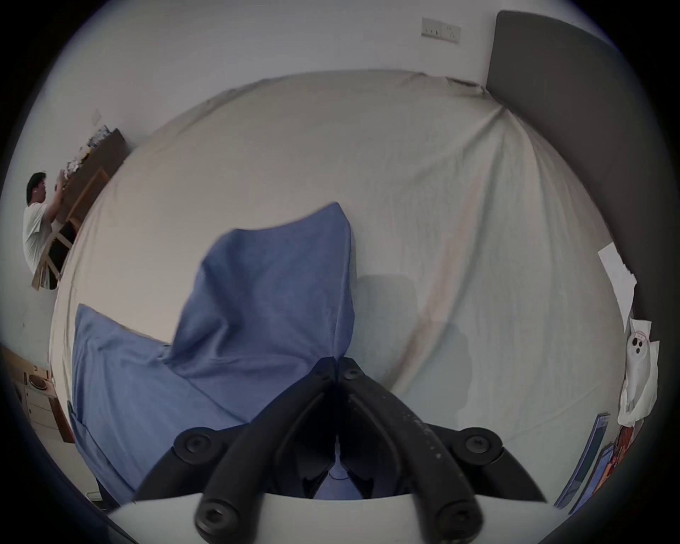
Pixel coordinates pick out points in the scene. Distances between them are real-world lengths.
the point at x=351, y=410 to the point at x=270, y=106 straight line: 24.1in
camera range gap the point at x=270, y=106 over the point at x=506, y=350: 10.2in
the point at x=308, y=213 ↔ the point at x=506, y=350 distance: 9.0in
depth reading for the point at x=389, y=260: 6.7in
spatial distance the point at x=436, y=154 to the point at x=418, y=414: 12.1in
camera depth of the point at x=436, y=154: 9.2in
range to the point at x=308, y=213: 7.9in
